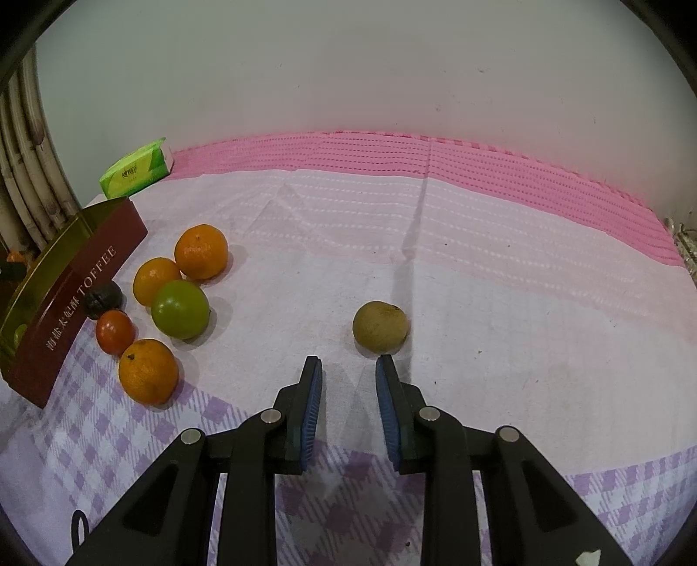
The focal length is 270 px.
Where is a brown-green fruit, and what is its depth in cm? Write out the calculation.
Pixel: (380, 327)
Edge pixels: (353, 320), (407, 337)
Size in the image = √((407 - 353)² + (337 - 320)²) = 57 px
Actual size ≈ 2.8 cm
Depth = focal length × actual size / size in the image = 270 × 2.8 / 57 = 13.3 cm
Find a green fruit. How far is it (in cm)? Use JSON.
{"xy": [180, 309], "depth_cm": 12.6}
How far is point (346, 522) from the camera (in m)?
0.082
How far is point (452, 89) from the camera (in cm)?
26.7
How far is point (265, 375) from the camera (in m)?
0.129
